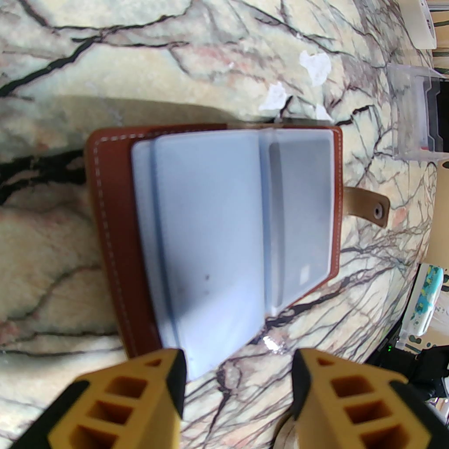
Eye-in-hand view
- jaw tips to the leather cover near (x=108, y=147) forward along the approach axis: 1.9 centimeters
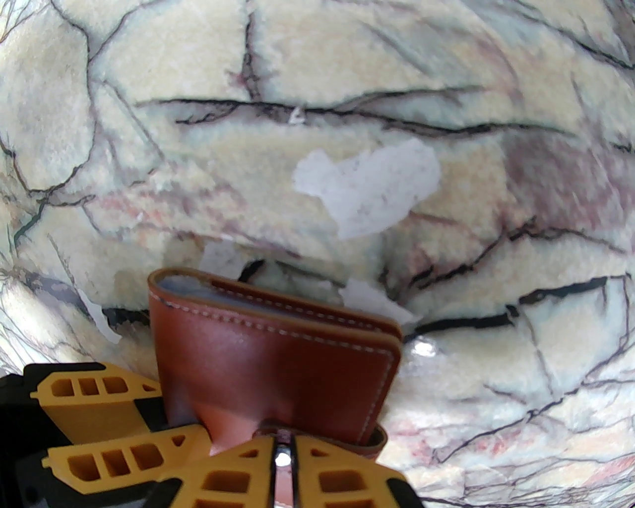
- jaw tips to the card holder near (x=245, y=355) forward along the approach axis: 0.7 centimeters
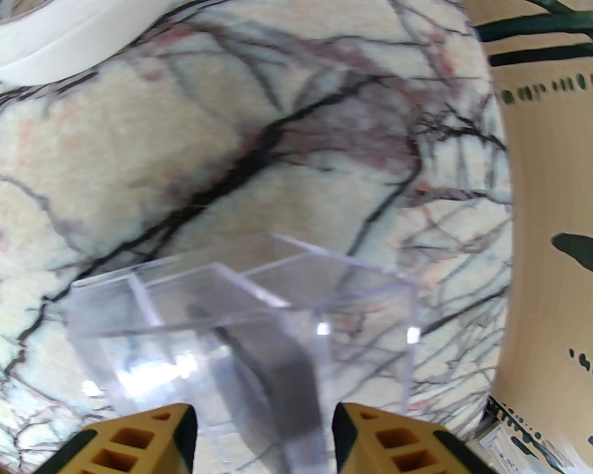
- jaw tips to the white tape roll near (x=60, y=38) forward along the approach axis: 2.5 centimeters
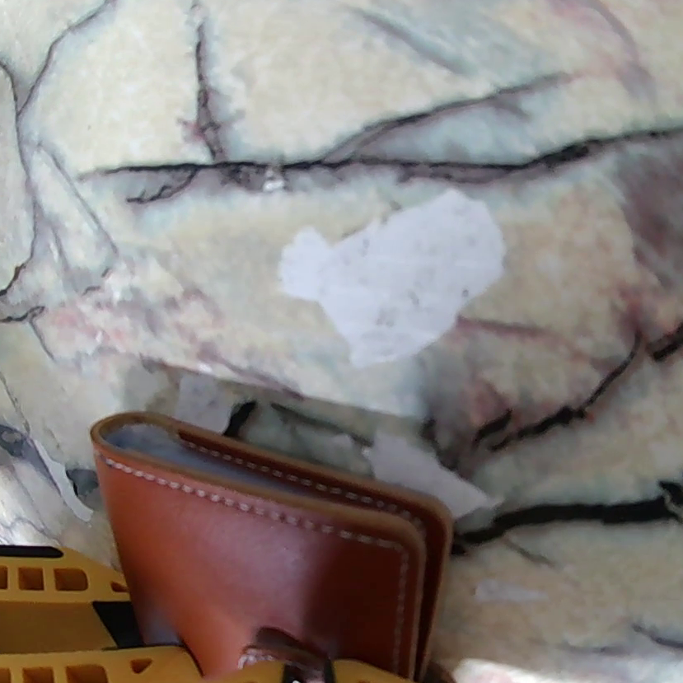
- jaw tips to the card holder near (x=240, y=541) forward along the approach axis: 0.9 centimeters
